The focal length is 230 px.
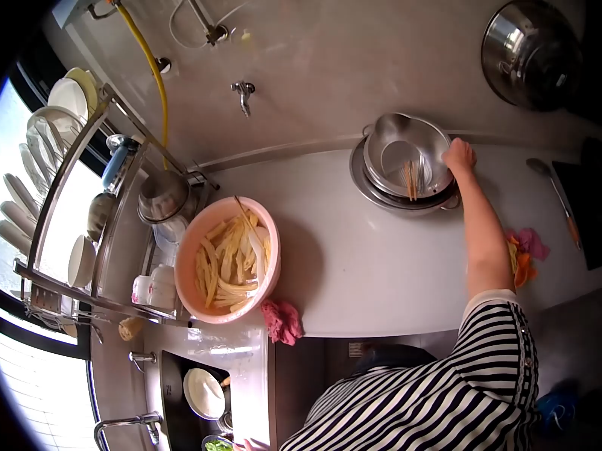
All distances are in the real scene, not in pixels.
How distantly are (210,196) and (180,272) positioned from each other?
348 millimetres

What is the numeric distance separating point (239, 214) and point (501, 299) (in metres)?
0.63

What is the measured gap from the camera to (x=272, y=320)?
21.09 inches

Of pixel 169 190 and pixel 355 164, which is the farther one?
pixel 169 190

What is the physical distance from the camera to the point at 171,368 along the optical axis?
2.263ft

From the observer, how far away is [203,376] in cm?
71.1

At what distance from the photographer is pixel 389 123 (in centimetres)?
55.6

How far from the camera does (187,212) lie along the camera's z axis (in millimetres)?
736

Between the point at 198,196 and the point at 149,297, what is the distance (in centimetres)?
38.6

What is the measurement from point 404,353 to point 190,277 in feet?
1.97

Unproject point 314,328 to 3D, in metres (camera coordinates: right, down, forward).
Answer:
(0.031, 0.262, 0.547)

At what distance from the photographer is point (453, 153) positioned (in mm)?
407

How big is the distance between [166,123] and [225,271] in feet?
1.60

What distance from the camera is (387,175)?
638 millimetres

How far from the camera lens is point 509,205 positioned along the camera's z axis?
52.3 centimetres

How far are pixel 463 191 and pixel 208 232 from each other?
27.07 inches

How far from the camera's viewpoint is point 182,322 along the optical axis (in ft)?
2.02

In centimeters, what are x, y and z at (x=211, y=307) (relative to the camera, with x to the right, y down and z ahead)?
(-24.4, 21.5, 56.0)

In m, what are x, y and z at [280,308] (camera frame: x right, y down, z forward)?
(-0.055, 0.210, 0.566)
